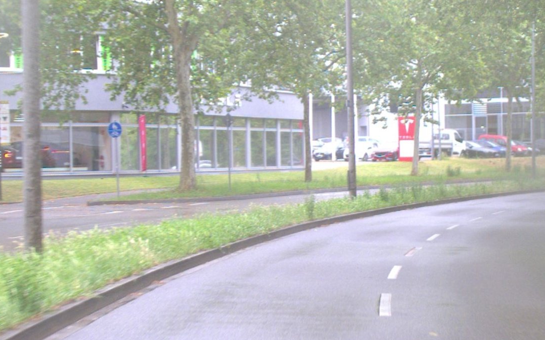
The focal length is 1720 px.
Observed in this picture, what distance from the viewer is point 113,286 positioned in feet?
60.0

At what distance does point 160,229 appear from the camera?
26.9 m

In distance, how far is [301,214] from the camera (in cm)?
4064

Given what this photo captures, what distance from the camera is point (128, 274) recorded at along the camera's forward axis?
20.0 meters

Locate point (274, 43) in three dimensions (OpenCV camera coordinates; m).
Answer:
(0.06, -5.06, 69.14)

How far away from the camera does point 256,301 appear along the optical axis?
19411mm

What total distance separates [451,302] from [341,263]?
23.4ft

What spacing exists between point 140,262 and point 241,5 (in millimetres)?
44816

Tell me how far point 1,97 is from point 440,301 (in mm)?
58170

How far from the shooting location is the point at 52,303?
1518 centimetres

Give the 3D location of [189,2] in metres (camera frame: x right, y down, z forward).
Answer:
(-3.17, -6.37, 65.89)

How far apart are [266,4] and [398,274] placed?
47463 millimetres

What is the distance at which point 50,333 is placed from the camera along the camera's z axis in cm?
1456

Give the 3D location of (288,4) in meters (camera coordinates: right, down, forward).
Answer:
(0.68, -6.96, 72.82)

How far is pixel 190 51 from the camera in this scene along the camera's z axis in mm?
65717

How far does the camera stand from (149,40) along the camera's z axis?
6801cm

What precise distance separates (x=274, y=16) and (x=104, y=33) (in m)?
7.70
